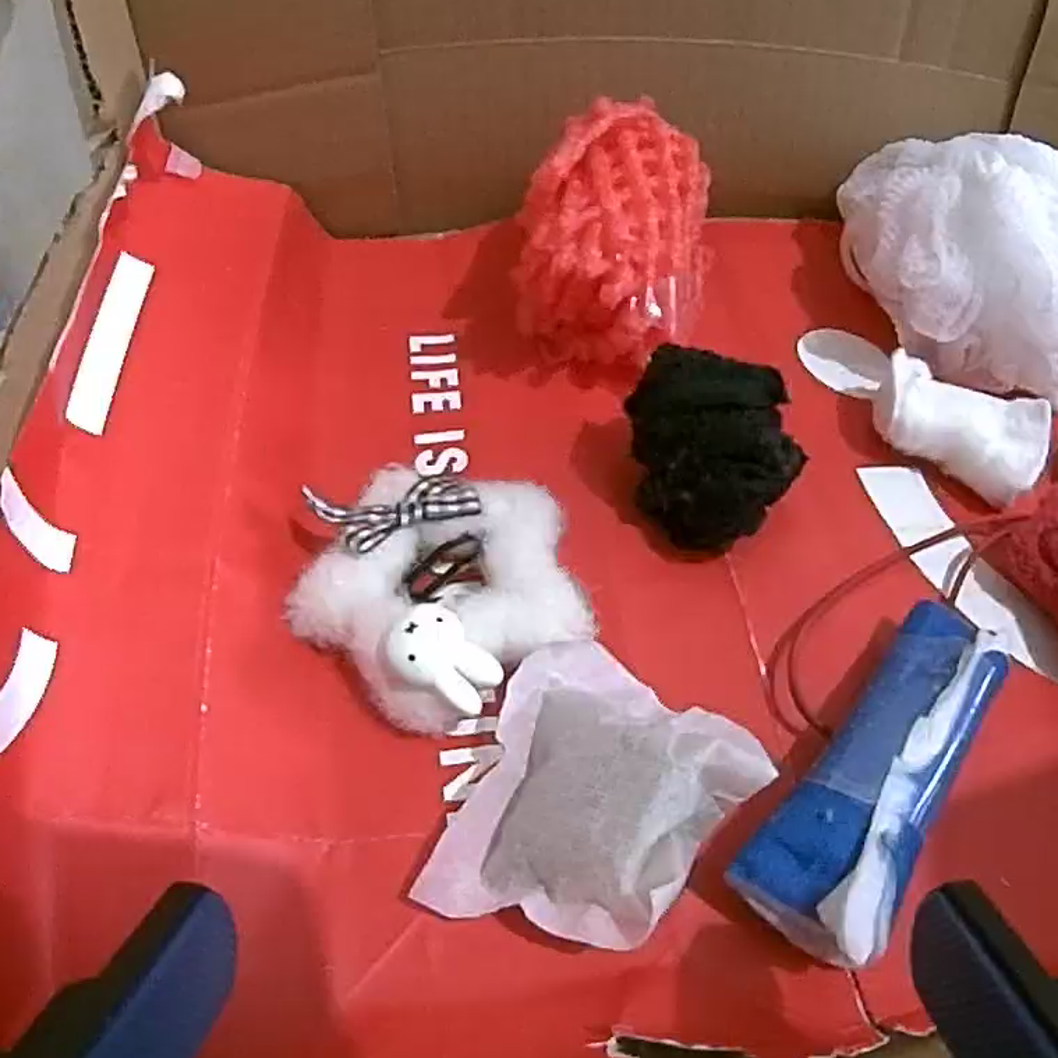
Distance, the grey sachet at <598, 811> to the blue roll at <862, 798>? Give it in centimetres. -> 4.7cm
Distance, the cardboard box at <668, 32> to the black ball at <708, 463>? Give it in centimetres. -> 14.5cm
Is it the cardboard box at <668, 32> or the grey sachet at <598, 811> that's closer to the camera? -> the grey sachet
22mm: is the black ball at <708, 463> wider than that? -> yes
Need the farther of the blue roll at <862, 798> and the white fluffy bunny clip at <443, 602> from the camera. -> the white fluffy bunny clip
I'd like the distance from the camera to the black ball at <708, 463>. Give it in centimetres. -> 17.5cm
